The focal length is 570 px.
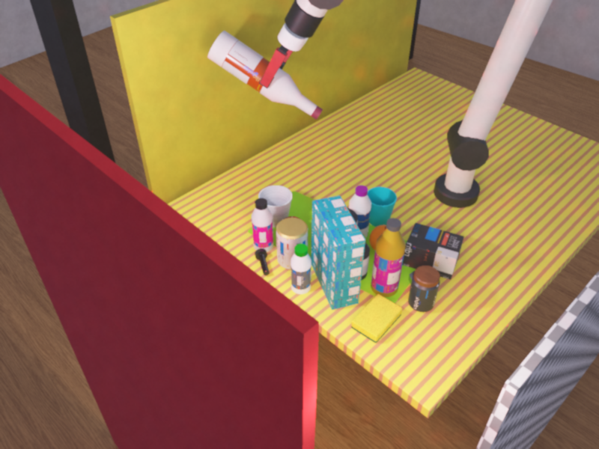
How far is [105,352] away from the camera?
125.4cm

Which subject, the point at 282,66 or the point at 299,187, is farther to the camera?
the point at 299,187

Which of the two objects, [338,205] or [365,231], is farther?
[365,231]

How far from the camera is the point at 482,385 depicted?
6.988 feet

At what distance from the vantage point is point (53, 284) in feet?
4.323

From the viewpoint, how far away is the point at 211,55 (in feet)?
4.491

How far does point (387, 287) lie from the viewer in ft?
4.277

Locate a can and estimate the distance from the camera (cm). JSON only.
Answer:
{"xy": [290, 239], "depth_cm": 131.6}

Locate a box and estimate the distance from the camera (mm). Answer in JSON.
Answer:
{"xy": [433, 249], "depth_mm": 1341}

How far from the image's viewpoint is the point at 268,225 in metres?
1.381

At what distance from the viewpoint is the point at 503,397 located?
91.9 centimetres

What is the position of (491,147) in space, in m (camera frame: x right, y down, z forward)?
(0.594, -0.240, 1.775)

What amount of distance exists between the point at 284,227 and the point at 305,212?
8.52 inches

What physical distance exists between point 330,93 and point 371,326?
0.961m

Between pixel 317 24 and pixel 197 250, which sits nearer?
pixel 197 250

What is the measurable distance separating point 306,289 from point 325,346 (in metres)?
0.991

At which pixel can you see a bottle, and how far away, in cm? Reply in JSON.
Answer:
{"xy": [262, 225], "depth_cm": 137.3}

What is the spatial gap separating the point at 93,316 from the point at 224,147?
69.2cm

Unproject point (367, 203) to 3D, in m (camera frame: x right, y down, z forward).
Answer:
(0.165, -0.050, 1.400)

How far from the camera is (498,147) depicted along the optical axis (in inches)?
69.90
